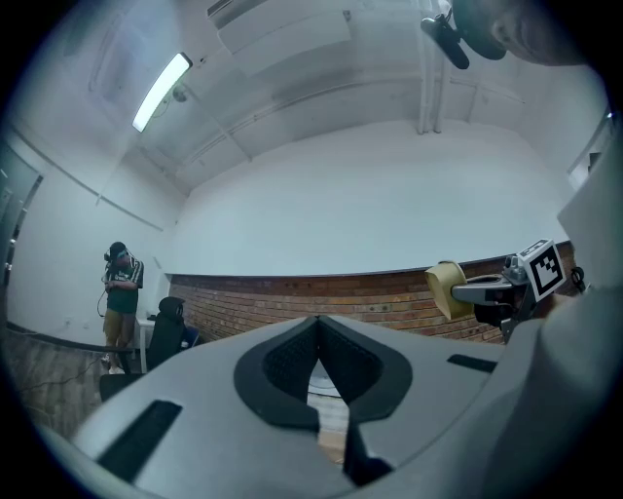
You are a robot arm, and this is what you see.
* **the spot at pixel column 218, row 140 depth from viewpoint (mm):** 1572
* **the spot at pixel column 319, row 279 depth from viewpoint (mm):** 1108
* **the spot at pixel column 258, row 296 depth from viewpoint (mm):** 1226
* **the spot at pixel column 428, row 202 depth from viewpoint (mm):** 896
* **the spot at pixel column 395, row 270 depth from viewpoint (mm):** 836
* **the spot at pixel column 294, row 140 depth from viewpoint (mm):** 1688
